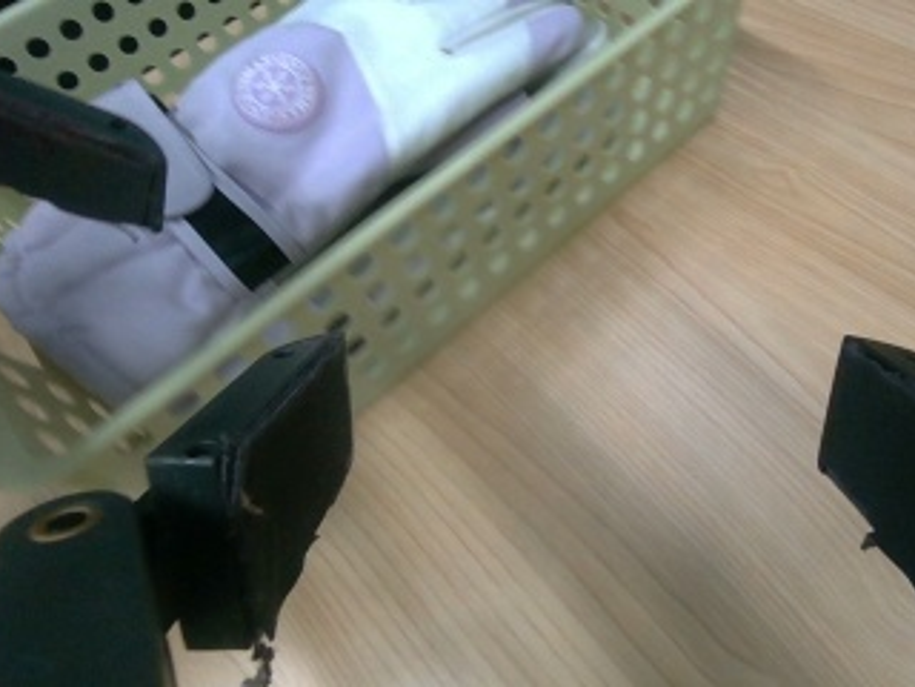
How wide must the gripper open to fit around the round embossed badge in centimetres? Format: JSON
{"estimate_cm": 2.9}
what is distance between the basket @ (x=447, y=244) and the round embossed badge @ (x=275, y=93)
Use centimetres. Format: JSON
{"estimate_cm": 8.7}
If I'm looking through this camera, how far away is the basket in centimetres? Format: JSON
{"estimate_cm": 19.9}
